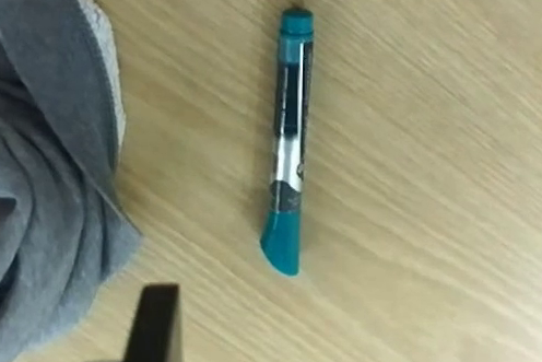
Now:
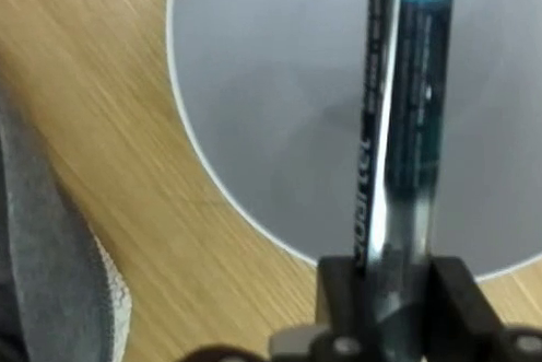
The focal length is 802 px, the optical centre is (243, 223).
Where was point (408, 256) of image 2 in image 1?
moved
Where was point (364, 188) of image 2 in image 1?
moved
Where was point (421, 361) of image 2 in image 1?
moved
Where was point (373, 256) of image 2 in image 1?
moved
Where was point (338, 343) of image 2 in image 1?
on the gripper
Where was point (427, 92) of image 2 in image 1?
out of view
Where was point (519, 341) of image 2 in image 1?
on the gripper
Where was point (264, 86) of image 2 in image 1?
out of view
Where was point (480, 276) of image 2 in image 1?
out of view
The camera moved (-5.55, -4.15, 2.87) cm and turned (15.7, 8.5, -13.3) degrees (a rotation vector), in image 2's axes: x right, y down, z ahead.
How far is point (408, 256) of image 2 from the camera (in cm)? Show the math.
Match in image 1: it moved, so can't triangulate
Depth by eye: about 15.4 cm
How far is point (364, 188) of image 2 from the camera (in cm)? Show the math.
Match in image 1: it moved, so can't triangulate
Depth by eye: about 15.4 cm
